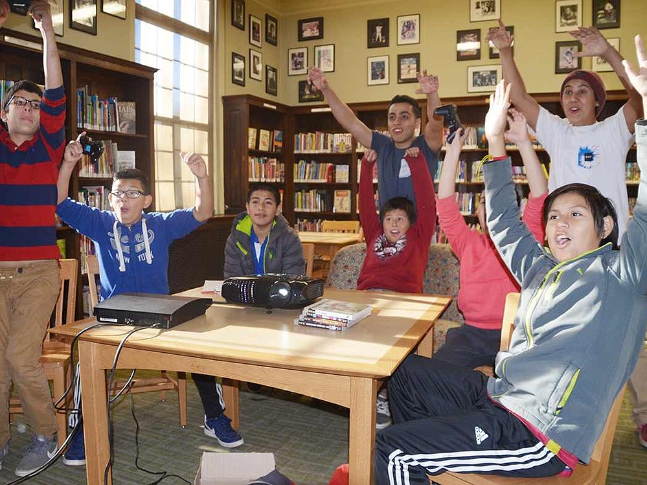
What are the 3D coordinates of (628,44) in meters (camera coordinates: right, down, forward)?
(3.32, -2.16, 6.19)

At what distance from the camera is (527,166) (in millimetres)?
1998

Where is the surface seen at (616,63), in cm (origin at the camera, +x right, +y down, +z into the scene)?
(119, -73, 231)

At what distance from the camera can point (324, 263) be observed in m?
5.67

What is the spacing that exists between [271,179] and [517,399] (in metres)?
5.95

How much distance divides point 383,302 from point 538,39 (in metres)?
5.56

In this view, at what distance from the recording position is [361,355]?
4.51 ft

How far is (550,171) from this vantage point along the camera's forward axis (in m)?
2.63

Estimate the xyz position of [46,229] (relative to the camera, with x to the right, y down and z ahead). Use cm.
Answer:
(-112, -5, 224)

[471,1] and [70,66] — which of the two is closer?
[70,66]

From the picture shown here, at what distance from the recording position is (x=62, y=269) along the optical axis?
2.43 meters

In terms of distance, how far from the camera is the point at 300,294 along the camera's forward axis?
1.79 metres

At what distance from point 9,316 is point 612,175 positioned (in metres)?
2.51

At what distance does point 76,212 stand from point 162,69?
3.94 metres

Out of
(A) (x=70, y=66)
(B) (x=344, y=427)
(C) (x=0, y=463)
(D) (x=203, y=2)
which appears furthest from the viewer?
(D) (x=203, y=2)

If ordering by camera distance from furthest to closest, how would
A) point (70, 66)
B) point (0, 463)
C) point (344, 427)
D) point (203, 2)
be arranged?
1. point (203, 2)
2. point (70, 66)
3. point (344, 427)
4. point (0, 463)

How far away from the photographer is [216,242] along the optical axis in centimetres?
561

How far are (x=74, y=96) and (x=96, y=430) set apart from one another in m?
3.14

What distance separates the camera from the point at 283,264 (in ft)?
8.60

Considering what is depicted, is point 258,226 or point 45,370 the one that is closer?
point 45,370

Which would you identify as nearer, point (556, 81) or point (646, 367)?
point (646, 367)

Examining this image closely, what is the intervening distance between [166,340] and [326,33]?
659cm

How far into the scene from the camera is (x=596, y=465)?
1326 millimetres
